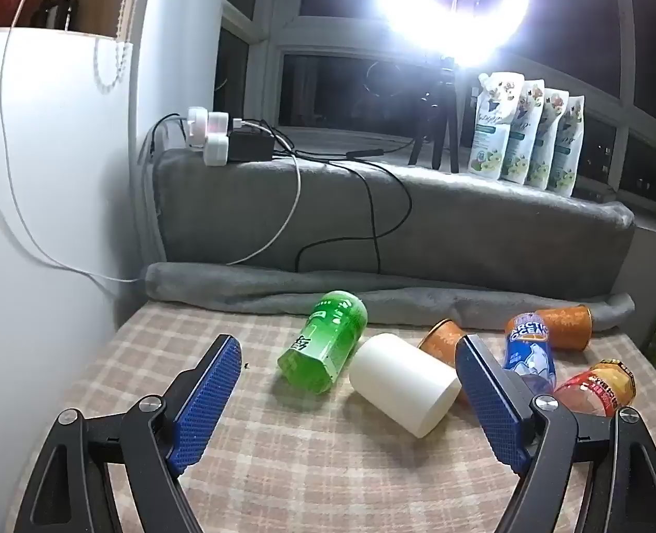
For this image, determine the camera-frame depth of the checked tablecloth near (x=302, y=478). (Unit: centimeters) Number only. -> 22
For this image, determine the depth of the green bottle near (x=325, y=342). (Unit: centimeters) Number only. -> 31
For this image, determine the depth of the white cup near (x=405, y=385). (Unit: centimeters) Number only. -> 26
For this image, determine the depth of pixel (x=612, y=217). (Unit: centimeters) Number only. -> 38
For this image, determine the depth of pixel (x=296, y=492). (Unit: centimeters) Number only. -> 21
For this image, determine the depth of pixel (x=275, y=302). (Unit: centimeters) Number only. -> 42
